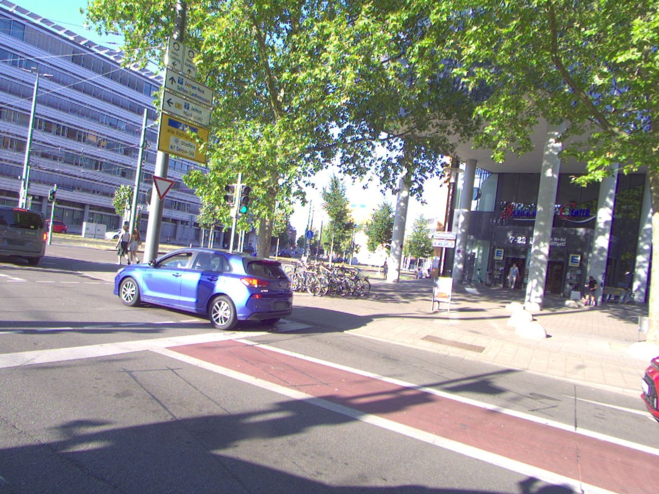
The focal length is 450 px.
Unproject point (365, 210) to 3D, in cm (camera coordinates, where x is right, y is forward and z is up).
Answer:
(379, 4978, 384)

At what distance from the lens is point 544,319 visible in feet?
62.5

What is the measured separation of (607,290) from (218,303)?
107 ft

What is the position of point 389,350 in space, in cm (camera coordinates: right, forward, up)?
(114, 869, -192)

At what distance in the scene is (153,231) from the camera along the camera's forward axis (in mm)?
73149

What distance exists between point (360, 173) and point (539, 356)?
33.8 feet

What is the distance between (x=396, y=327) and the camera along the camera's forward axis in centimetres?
1092

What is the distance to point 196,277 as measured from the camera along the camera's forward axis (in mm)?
8591

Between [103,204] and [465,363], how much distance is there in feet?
218

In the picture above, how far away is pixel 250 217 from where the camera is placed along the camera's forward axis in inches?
611

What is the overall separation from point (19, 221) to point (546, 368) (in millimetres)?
15409

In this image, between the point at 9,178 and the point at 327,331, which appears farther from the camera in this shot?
the point at 9,178

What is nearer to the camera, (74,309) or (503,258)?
(74,309)

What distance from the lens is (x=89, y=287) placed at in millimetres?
11547

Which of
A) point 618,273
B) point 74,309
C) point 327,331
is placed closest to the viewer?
point 74,309

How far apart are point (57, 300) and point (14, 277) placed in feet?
12.4

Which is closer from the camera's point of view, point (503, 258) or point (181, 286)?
point (181, 286)

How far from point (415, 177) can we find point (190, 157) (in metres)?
9.86

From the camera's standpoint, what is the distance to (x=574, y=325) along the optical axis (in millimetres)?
18009

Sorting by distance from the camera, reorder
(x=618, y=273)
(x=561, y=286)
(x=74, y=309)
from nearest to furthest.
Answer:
1. (x=74, y=309)
2. (x=618, y=273)
3. (x=561, y=286)

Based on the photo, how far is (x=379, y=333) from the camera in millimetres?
10206

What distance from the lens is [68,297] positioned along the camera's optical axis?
9417 millimetres

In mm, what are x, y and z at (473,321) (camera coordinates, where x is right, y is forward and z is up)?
(4782, 15387, -2419)
